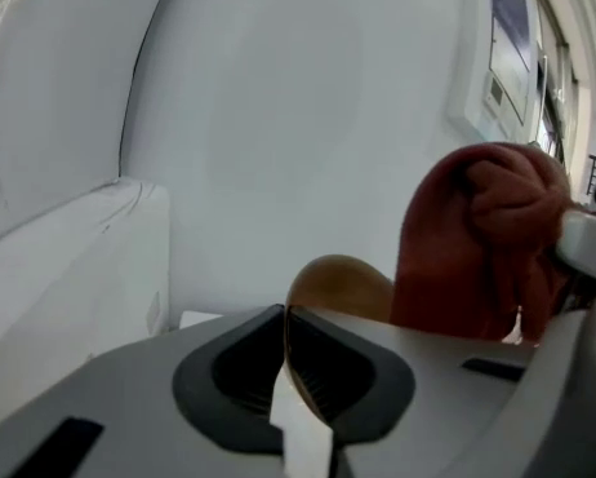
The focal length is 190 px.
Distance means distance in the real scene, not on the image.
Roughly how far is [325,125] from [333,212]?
0.16 m

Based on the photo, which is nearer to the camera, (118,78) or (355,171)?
(118,78)

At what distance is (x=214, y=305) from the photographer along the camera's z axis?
0.40 metres

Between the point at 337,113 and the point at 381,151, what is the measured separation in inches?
4.61

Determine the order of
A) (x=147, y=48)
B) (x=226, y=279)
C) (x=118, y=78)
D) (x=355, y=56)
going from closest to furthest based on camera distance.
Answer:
1. (x=118, y=78)
2. (x=147, y=48)
3. (x=355, y=56)
4. (x=226, y=279)

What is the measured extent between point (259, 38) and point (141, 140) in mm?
236

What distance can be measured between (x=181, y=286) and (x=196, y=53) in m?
0.41

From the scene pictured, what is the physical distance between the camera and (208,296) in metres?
0.38

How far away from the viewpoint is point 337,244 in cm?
40.8

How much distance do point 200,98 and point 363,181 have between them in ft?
1.03

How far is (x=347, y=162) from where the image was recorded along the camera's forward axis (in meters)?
0.33

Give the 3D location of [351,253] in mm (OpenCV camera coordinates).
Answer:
(119, 34, 433)

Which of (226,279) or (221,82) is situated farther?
(226,279)

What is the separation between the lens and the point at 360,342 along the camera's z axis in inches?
2.87

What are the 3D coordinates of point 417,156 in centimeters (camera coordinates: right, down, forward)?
(26.1, -16.8, 36.5)

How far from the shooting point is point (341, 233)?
0.40 metres

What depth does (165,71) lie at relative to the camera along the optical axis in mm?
177

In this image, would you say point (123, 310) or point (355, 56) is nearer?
point (123, 310)

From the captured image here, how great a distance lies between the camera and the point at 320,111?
10.70 inches

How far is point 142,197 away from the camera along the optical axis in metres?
0.19

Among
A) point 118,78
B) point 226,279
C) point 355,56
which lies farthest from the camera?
point 226,279

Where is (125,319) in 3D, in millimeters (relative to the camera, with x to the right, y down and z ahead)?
(-196, 102, 173)

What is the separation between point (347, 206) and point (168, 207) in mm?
319
